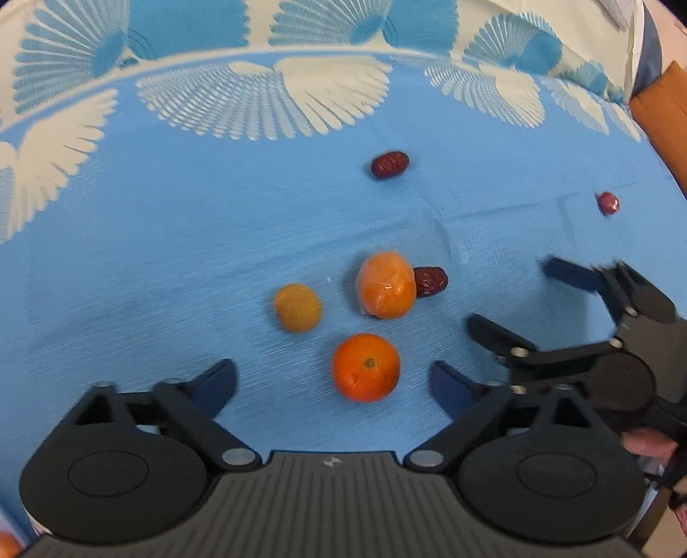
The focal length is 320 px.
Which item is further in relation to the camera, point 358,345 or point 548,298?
point 548,298

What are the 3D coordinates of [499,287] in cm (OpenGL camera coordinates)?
(12.2, 0.0, -21.4)

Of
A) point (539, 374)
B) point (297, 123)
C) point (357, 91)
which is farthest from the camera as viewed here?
point (357, 91)

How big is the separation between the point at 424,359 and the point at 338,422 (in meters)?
0.06

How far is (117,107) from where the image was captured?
0.740ft

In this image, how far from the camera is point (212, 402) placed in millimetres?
114

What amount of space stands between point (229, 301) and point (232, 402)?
59 mm

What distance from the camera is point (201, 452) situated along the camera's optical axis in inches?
2.43

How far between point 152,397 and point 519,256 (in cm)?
26.1

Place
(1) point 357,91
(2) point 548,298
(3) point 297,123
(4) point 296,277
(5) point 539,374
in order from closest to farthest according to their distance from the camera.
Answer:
1. (5) point 539,374
2. (4) point 296,277
3. (2) point 548,298
4. (3) point 297,123
5. (1) point 357,91

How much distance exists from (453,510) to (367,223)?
192mm

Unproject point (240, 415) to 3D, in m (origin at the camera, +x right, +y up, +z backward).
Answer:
(-0.051, -0.069, -0.157)

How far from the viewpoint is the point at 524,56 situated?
0.39m

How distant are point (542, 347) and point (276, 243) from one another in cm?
20.7

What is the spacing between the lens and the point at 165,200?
201 mm

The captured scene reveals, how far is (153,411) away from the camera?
3.11 inches

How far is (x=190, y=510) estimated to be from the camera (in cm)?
4.1

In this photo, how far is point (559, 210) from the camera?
26.8 cm

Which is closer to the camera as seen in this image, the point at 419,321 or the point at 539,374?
the point at 539,374

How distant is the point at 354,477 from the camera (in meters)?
0.06

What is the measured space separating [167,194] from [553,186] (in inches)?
14.93

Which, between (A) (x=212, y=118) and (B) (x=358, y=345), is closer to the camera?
(B) (x=358, y=345)

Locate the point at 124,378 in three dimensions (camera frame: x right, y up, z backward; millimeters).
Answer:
(-123, -54, -152)
